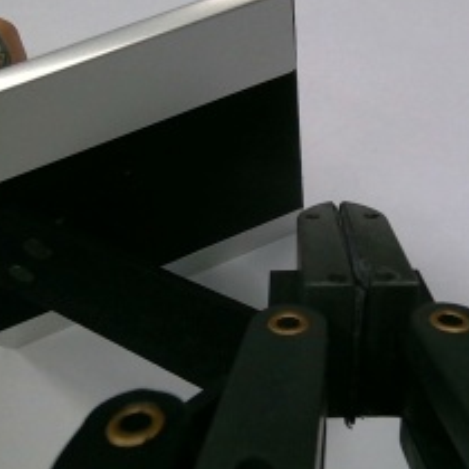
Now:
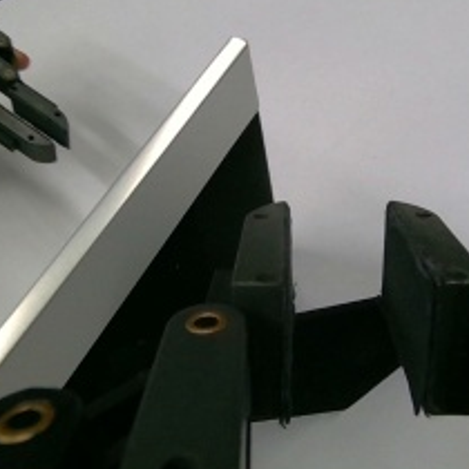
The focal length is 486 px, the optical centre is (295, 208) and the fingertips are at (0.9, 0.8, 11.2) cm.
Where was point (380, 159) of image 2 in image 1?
[379, 155]
